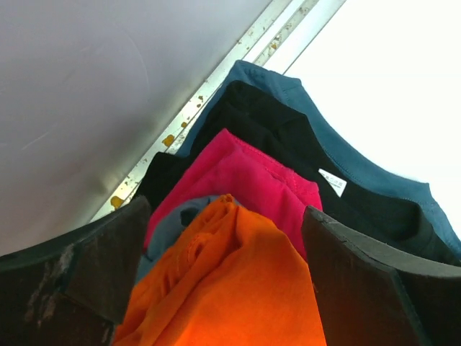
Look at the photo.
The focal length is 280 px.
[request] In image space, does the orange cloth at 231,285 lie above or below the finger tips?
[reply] below
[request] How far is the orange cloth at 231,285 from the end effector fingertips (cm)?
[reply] about 3.7 cm
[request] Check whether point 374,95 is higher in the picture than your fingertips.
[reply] yes
